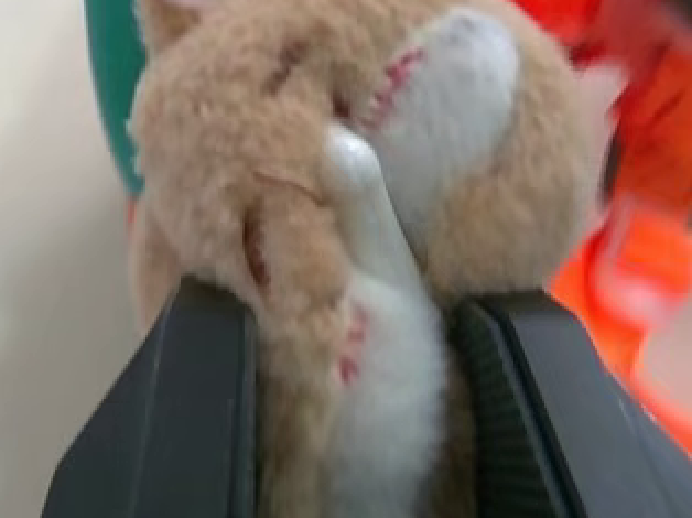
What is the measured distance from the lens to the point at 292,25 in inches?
3.20

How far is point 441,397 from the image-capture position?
0.076 metres

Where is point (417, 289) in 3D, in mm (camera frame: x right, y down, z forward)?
(6, 3, 80)

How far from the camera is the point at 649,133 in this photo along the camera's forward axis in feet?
0.916

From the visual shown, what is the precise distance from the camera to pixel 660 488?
0.211ft

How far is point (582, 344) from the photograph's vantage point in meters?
0.076

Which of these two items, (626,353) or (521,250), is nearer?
(521,250)

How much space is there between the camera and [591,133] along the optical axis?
88 millimetres

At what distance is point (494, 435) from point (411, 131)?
0.028 metres

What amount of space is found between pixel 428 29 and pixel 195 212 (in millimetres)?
28

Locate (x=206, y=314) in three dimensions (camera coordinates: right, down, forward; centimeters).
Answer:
(-1.2, 0.5, 7.5)

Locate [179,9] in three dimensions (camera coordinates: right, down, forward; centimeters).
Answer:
(-1.7, -2.5, 8.6)

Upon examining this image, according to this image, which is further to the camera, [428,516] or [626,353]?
[626,353]

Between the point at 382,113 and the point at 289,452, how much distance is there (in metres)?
0.032

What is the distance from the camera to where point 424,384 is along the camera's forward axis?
76mm

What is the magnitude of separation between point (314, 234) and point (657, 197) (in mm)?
238

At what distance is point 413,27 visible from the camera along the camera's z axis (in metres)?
0.083

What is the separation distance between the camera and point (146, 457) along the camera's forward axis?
0.205 feet

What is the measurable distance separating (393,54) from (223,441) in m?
0.040

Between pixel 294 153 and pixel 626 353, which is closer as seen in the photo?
pixel 294 153
